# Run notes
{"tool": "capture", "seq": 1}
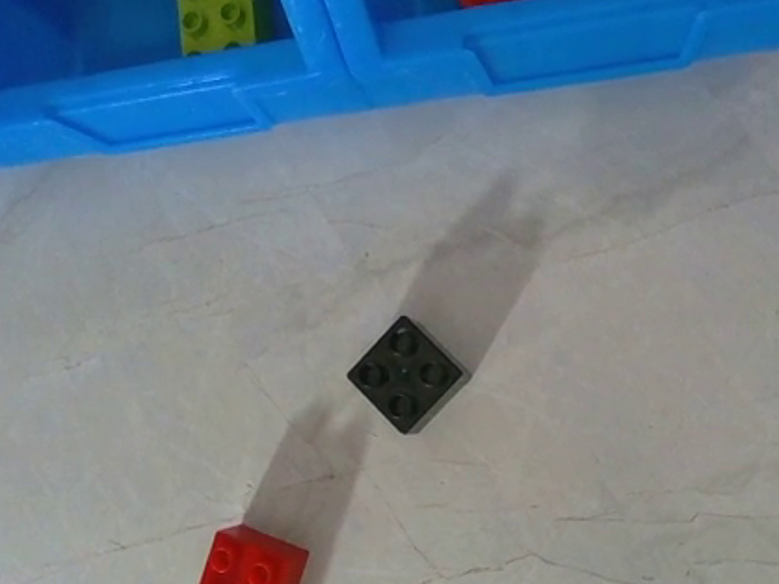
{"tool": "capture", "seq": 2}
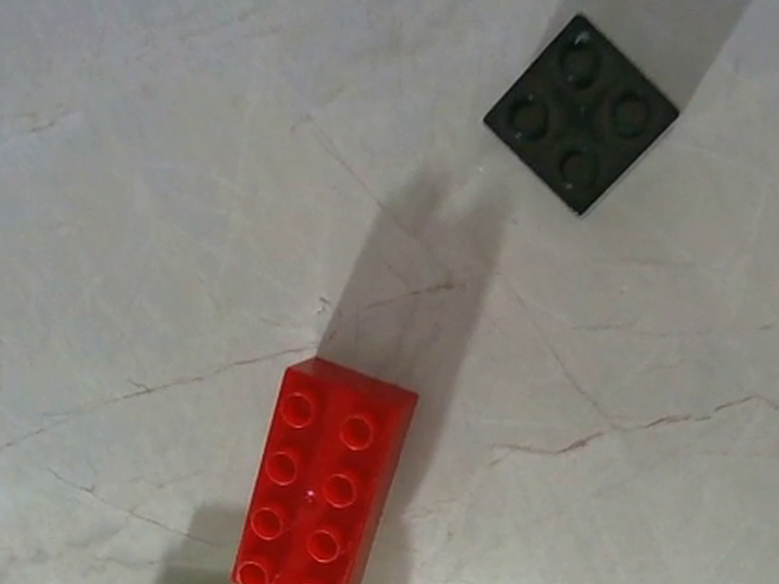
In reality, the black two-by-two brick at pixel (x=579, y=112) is 0.03 metres wide.
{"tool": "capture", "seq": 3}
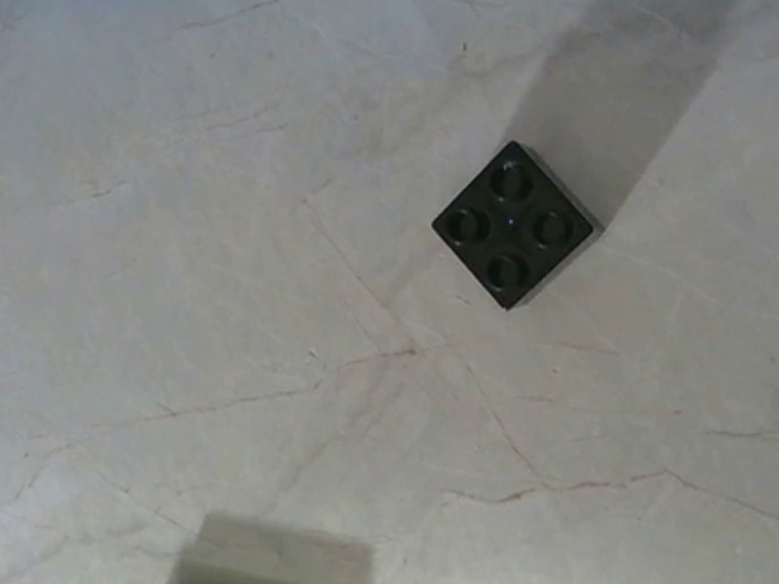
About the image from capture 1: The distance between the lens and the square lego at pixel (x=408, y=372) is 0.26 metres.
